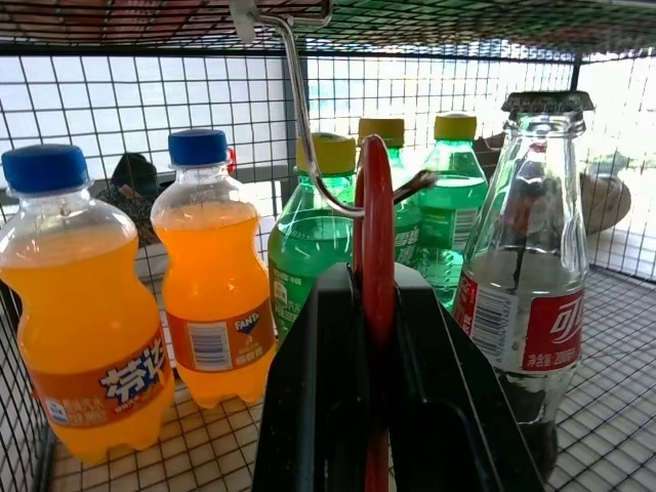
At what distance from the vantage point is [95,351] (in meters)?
0.19

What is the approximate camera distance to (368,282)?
2.69 inches

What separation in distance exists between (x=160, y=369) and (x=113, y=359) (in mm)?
31

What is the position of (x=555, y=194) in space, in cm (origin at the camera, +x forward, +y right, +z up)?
(16.6, 9.3, 2.1)

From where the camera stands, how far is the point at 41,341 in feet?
0.62

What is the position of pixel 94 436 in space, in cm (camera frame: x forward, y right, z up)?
(20.9, -12.3, -10.1)

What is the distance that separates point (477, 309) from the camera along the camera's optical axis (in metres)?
0.19

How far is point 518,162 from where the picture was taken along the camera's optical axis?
6.74 inches

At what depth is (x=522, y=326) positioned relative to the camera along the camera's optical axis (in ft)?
0.57

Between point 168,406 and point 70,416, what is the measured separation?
0.171 ft

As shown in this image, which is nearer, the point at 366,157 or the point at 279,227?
the point at 366,157

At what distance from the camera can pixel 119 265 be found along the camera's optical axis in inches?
7.67

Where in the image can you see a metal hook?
[306, 132]

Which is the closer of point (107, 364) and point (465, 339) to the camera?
point (465, 339)

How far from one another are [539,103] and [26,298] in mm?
242

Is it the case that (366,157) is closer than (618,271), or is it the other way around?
(366,157)

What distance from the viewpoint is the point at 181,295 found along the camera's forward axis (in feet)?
0.73
